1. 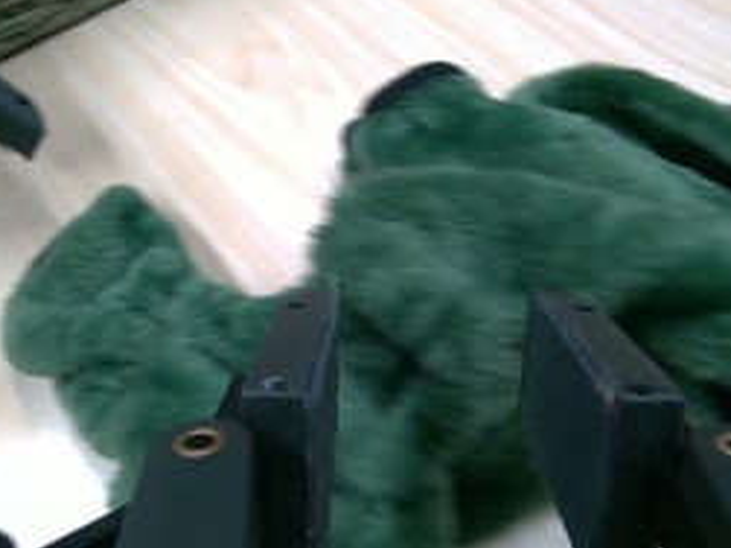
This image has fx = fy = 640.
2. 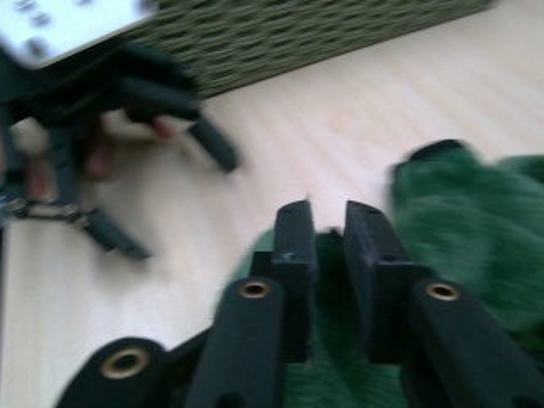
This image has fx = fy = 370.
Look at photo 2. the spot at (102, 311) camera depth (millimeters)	209
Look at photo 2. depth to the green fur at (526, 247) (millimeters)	131
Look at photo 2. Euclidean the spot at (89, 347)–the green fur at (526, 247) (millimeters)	209
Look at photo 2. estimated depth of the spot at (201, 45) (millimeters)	285
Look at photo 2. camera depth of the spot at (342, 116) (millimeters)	286
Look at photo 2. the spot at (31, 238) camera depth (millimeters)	249
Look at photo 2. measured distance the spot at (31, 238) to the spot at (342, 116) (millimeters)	234
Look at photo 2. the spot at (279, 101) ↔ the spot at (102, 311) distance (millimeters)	203
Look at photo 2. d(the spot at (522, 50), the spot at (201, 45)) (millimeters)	277
